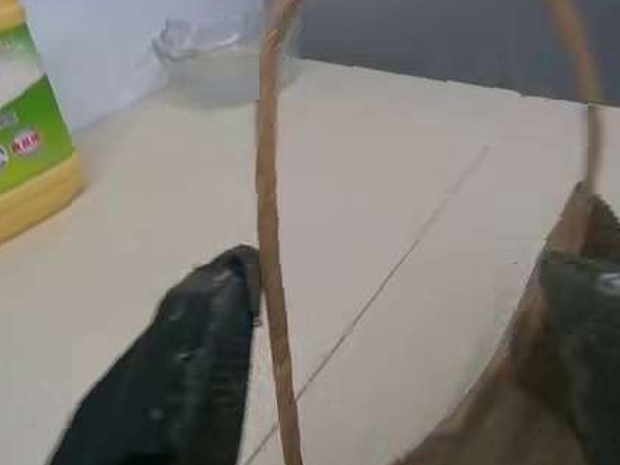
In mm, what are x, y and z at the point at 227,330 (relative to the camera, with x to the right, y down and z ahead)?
(-11, 14, 82)

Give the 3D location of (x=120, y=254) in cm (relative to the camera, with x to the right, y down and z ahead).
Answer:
(-13.6, 1.6, 42.9)

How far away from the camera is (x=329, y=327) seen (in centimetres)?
34.4

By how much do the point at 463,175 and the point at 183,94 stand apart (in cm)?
34.8

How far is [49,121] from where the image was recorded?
17.72 inches

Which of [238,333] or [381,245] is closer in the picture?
[238,333]

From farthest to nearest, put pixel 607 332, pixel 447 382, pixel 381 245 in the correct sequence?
pixel 381 245 → pixel 447 382 → pixel 607 332

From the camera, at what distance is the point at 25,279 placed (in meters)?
0.418

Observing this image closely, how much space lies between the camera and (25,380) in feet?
1.122

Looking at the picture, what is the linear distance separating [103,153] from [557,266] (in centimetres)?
53.2

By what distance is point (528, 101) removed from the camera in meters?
0.531

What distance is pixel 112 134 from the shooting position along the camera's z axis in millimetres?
594

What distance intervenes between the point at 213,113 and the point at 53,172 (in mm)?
191

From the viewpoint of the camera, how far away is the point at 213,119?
59.5cm

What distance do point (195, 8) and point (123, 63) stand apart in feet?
0.391

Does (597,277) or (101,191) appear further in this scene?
(101,191)

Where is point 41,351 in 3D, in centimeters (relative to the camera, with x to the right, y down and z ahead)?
(-16.1, 7.2, 36.0)

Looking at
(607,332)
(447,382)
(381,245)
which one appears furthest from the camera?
(381,245)

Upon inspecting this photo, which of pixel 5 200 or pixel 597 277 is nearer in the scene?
pixel 597 277

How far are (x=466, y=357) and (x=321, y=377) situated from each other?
0.263 feet

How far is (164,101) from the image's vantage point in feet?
2.120

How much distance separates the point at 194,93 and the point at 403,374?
0.427 m

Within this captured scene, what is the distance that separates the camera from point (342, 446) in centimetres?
28.0
